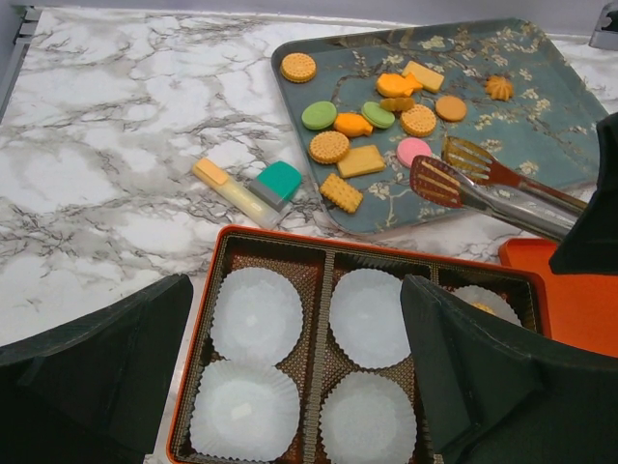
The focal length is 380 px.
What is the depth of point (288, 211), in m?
0.43
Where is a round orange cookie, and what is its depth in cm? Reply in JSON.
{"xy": [419, 121], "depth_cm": 48.8}
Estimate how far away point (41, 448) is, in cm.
6.8
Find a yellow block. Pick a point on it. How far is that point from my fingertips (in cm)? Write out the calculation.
Where the fingertips would meet: pixel (294, 285), depth ≈ 14.9 cm
Yellow block: pixel (432, 81), depth ≈ 52.6 cm
Forward = object depth − fingertip depth = 52.6 − 14.9 = 37.7 cm
Right of the fingertips ≈ 17.4 cm
Down from the fingertips ≈ -23.6 cm
Distance = √(forward² + right² + down²) = √(37.7² + 17.4² + (-23.6)²) = 47.8 cm
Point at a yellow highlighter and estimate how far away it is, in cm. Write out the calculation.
Pixel: (210, 174)
Opposite edges: (195, 163), (275, 223)
Apparent size = √((275 − 195)² + (223 − 163)²) = 100 px
Actual size ≈ 11.6 cm
Distance from the camera = focal length × actual size / apparent size = 380 × 11.6 / 100 = 44.1 cm
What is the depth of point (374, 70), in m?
0.54
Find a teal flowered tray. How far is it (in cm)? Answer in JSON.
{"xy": [539, 132], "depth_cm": 52.2}
